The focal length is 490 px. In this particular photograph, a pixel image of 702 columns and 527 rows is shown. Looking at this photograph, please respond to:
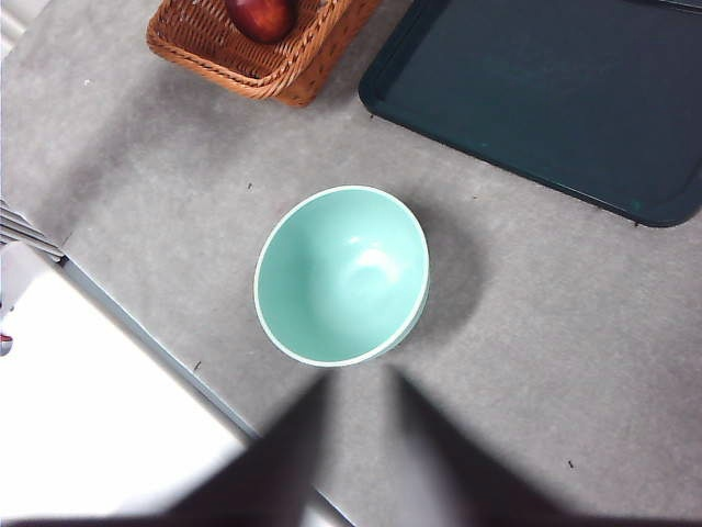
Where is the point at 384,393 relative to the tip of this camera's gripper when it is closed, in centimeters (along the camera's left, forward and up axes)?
(-1.6, 21.0, -5.9)

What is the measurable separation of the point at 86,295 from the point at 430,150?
34.4 cm

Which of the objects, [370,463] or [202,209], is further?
[202,209]

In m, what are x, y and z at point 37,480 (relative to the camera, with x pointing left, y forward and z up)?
(0.270, 0.414, -0.183)

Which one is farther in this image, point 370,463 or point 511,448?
point 370,463

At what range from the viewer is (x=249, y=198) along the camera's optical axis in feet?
1.421

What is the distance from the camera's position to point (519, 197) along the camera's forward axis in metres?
0.343

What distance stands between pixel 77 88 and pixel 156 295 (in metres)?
0.317

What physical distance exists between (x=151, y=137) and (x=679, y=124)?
45.7cm

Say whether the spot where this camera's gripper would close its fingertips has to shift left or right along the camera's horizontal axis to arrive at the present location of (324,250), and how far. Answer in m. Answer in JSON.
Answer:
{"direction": "left", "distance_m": 0.028}

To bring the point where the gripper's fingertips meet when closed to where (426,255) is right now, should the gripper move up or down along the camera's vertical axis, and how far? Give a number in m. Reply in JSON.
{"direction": "up", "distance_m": 0.034}

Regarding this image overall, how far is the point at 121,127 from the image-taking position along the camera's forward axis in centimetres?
52.8

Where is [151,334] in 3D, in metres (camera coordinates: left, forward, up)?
(0.176, 0.420, -0.061)

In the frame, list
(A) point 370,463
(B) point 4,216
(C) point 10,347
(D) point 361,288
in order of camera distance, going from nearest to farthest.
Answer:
(A) point 370,463, (D) point 361,288, (C) point 10,347, (B) point 4,216

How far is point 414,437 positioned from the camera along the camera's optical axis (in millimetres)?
86

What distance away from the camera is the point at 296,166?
0.426 meters

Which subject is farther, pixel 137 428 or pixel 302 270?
pixel 137 428

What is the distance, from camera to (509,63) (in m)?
0.377

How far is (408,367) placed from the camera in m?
0.333

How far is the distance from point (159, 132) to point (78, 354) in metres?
0.227

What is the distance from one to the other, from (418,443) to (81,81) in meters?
0.650

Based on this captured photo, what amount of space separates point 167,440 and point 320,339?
156mm

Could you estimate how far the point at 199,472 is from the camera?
36.3 centimetres

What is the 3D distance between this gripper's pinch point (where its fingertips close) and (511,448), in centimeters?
20.9

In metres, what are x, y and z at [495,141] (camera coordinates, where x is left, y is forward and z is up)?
(-0.098, 0.360, 0.088)

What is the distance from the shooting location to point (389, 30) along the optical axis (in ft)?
1.434

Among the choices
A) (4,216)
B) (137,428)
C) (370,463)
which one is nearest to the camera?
(370,463)
